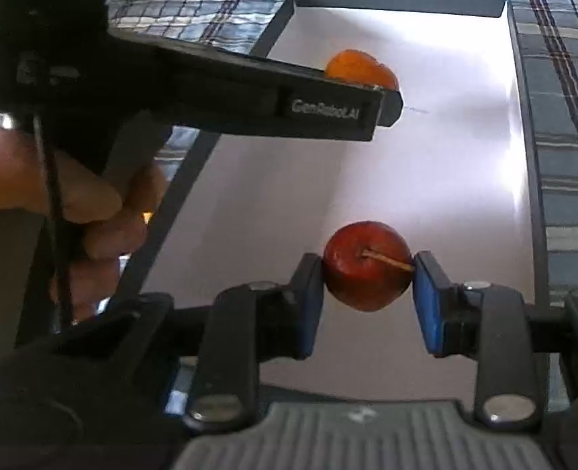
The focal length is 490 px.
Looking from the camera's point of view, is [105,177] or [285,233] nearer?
[105,177]

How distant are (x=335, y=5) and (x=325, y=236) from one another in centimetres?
20.4

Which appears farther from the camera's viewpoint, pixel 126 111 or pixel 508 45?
pixel 508 45

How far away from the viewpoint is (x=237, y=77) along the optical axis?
0.134 metres

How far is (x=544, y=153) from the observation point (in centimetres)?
27.0

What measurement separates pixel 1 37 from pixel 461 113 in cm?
26.8

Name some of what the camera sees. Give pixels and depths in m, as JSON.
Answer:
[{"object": "small red apple", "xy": [367, 272], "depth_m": 0.123}, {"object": "tangerine", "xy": [357, 64], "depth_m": 0.231}]

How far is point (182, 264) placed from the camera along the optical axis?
9.68 inches

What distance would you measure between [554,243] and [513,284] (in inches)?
1.51

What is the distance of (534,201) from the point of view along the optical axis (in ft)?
0.677

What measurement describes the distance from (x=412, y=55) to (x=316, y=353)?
23.6 cm

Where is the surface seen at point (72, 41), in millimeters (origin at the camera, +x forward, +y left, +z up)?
(117, 60, 48)

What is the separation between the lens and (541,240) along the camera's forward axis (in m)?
0.190

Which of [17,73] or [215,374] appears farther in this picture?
[17,73]

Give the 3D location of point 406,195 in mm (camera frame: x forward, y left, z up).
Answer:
(265, -64, 21)

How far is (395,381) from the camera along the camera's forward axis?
205 mm

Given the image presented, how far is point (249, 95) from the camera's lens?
138mm

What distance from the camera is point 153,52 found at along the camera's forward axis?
127 mm
